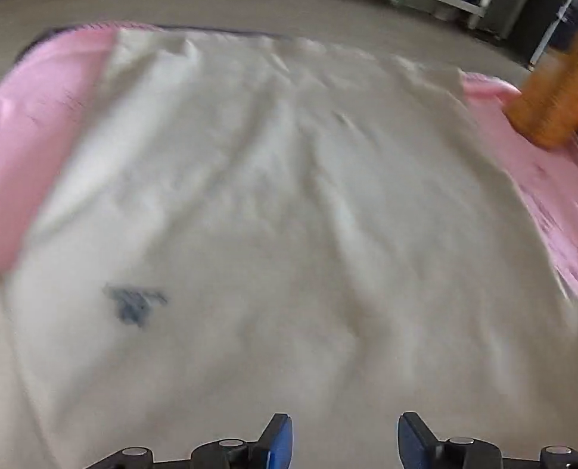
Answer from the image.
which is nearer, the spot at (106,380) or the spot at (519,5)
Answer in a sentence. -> Of the spot at (106,380) and the spot at (519,5), nearest the camera position is the spot at (106,380).
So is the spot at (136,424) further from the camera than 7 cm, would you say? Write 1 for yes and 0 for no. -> 1
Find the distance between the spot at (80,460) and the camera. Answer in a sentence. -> Judging by eye, the spot at (80,460) is 15.8 cm from the camera.
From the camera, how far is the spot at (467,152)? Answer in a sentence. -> Seen from the camera, the spot at (467,152) lies at a depth of 38.3 cm.
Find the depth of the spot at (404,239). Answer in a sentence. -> Judging by eye, the spot at (404,239) is 28.1 cm from the camera.
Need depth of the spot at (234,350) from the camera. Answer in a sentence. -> In camera coordinates, the spot at (234,350) has a depth of 20.5 cm.
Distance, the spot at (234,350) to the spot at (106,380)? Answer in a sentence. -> In the real scene, the spot at (234,350) and the spot at (106,380) are separated by 6.4 cm, point to point.
